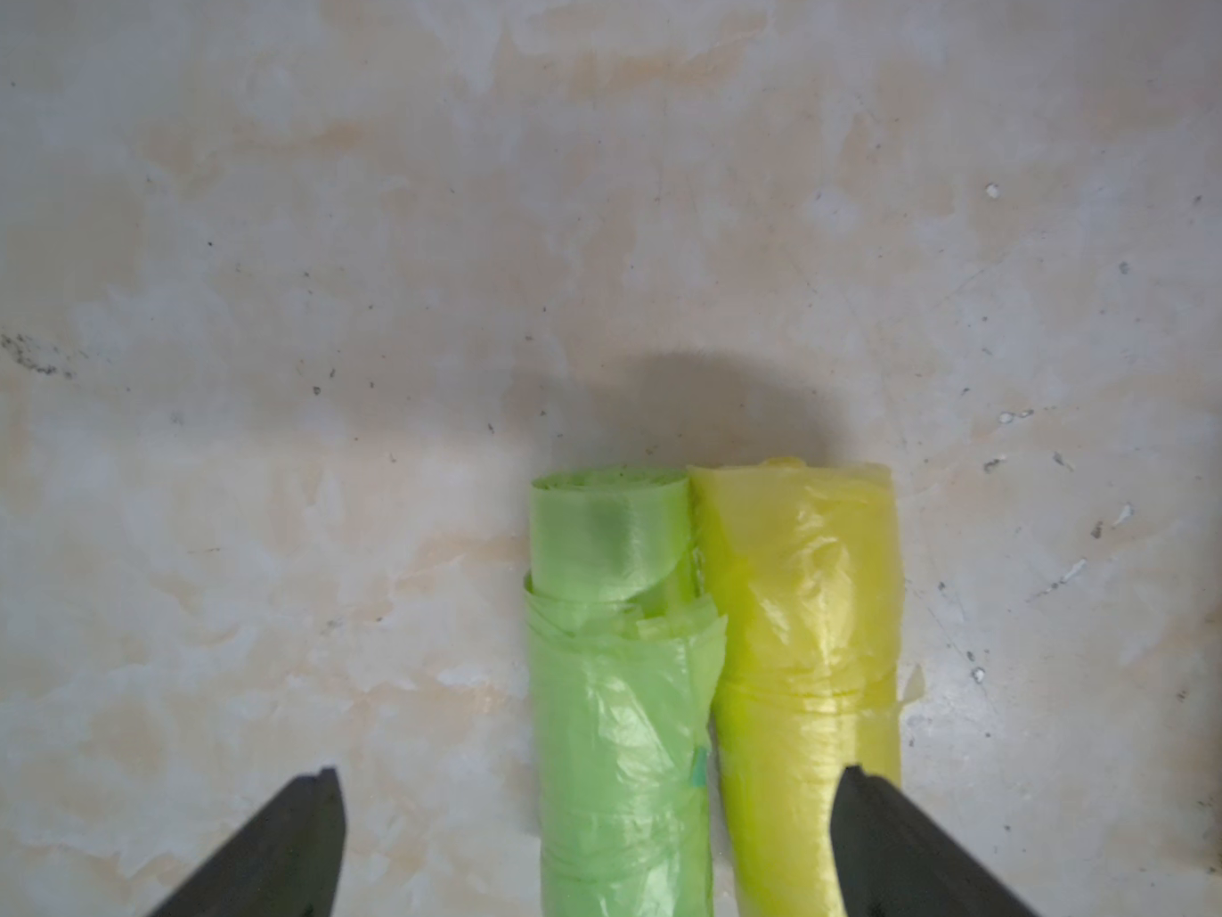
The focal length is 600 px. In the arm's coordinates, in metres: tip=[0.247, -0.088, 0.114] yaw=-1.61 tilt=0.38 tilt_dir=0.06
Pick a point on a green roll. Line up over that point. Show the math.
Green roll: at (629, 636)
Spot straight below the gripper: (579, 643)
Offset right in the picture ~ 0.012 m
Offset up in the picture ~ 0.003 m
Picture right, in the arm's axes = (cos(yaw), sin(yaw)) = (cos(-1.61), sin(-1.61)) = (-0.039, -0.999)
Picture up, in the arm's axes = (-sin(yaw), cos(yaw)) = (0.999, -0.039)
Move = offset right * picture right + offset up * picture up = 0.012 * (-0.039, -0.999) + 0.003 * (0.999, -0.039) = (0.003, -0.012) m
Target = tip + move = (0.247, -0.088) + (0.003, -0.012) = (0.250, -0.100) m
Length of the move = sqrt(0.003**2 + (-0.012)**2) = 0.012 m
Already lined up (within 0.02 m)? 0.012 < 0.02, so yes
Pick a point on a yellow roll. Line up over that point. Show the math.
Yellow roll: at (794, 528)
Spot straight below the gripper: (579, 643)
Offset right in the picture ~ 0.053 m
Offset up in the picture ~ 0.028 m
Picture right, in the arm's axes = (cos(yaw), sin(yaw)) = (cos(-1.61), sin(-1.61)) = (-0.039, -0.999)
Picture up, in the arm's axes = (-sin(yaw), cos(yaw)) = (0.999, -0.039)
Move = offset right * picture right + offset up * picture up = 0.053 * (-0.039, -0.999) + 0.028 * (0.999, -0.039) = (0.026, -0.054) m
Target = tip + move = (0.247, -0.088) + (0.026, -0.054) = (0.273, -0.142) m
Length of the move = sqrt(0.026**2 + (-0.054)**2) = 0.060 m
Already lined up (within 0.02 m)? 0.060 >= 0.02, so no
